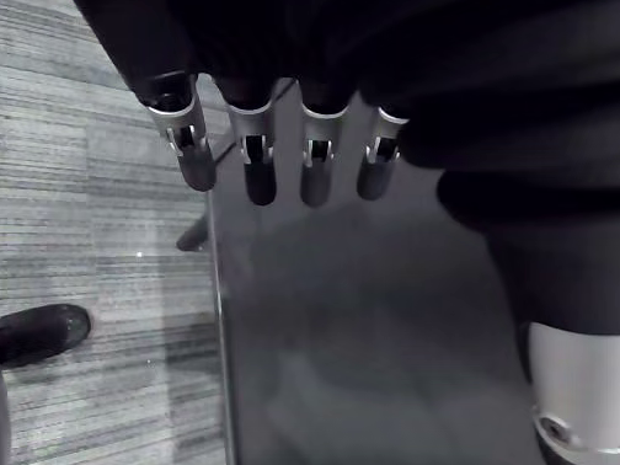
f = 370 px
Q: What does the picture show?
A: A dark robotic hand with metallic joints hangs over a smooth dark grey surface, with a streaky grey floor to the left.
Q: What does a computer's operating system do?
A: It manages the computer's hardware and lets other programs run.
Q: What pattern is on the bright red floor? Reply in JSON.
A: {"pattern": "streaky stripes", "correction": "The floor is grey, not bright red."}
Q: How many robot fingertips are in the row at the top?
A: There are four robot fingertips in the row at the top.
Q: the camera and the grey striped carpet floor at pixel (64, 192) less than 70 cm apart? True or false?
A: True
